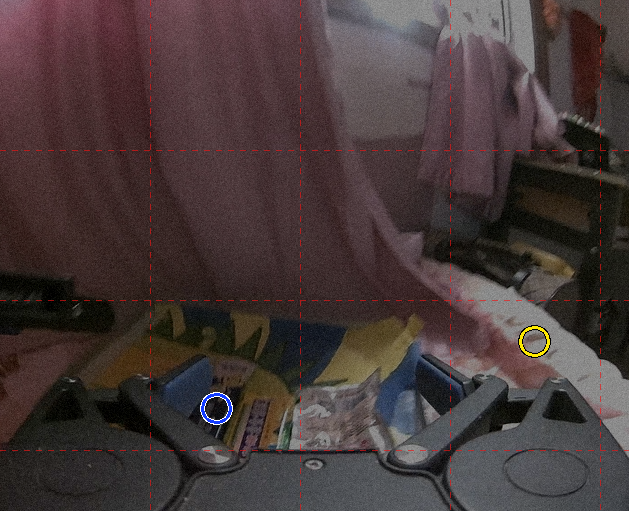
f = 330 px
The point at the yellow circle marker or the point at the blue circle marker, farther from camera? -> The point at the yellow circle marker
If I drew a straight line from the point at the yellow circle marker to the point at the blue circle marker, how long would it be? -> 35.9 cm
